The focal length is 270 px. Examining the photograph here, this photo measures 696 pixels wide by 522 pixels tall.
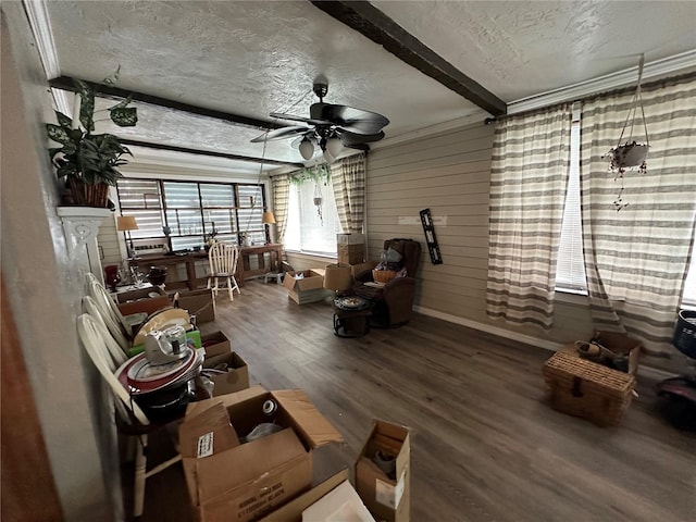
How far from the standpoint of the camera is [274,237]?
22.7 ft

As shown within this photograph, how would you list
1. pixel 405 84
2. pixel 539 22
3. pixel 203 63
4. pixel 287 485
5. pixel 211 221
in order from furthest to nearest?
pixel 211 221
pixel 405 84
pixel 203 63
pixel 539 22
pixel 287 485

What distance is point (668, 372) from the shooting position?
86.0 inches

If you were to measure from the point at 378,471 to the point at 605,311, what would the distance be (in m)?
2.55

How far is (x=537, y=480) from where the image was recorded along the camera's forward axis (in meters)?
1.46

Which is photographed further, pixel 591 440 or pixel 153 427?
pixel 591 440

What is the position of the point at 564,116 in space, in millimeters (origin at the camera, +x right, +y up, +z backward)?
(1955, 1298, -2443)

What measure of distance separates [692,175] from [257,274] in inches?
252

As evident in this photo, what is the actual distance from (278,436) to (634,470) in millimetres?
1953

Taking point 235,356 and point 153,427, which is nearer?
point 153,427

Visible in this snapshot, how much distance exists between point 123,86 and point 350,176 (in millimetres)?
2984

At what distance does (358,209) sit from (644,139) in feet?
10.6

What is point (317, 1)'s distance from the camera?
1.36 meters

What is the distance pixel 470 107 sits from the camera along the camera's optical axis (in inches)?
115

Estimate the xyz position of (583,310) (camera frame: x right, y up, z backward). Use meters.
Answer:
(2.23, -0.47, -2.57)

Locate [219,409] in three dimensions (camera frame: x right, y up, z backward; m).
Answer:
(-0.57, -0.66, -1.20)

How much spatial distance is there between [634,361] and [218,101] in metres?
4.29

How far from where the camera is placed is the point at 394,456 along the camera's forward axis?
1144 mm

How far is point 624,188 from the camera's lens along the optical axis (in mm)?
2207

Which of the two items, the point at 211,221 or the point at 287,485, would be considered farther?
the point at 211,221

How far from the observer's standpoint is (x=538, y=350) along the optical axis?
9.21 ft

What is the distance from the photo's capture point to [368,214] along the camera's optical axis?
4531 mm

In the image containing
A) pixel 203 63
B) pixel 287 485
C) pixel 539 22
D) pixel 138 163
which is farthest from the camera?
pixel 138 163
